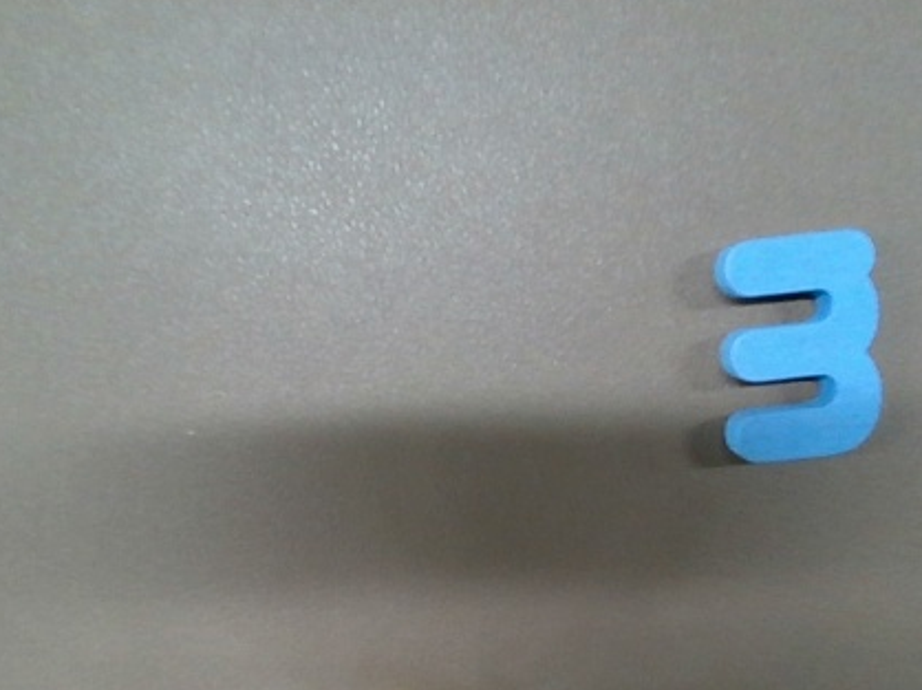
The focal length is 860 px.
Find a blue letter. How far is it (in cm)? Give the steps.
Pixel: (826, 267)
Opposite edges: (722, 351), (869, 342)
Size in the image = √((869 - 722)² + (351 - 342)²) = 147 px
Physical size ≈ 2.3 cm
Depth = focal length × physical size / size in the image = 860 × 2.3 / 147 = 13.5 cm
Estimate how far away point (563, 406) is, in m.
0.15
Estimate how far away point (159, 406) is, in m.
0.15
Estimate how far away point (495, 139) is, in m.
0.14
